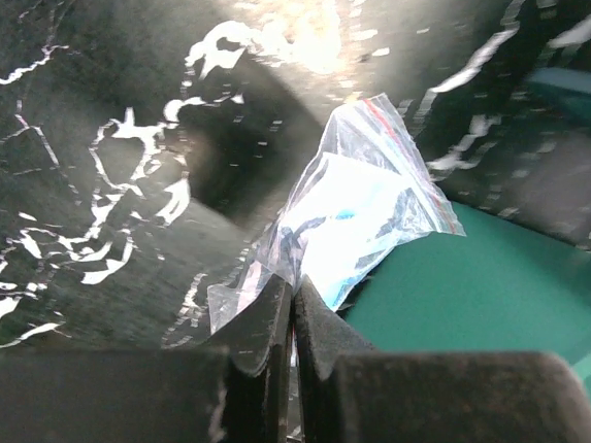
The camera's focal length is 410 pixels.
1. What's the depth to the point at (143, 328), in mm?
237 millimeters
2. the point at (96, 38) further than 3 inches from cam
yes
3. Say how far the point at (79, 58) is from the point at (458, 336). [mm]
208 millimeters
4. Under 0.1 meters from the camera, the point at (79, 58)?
no
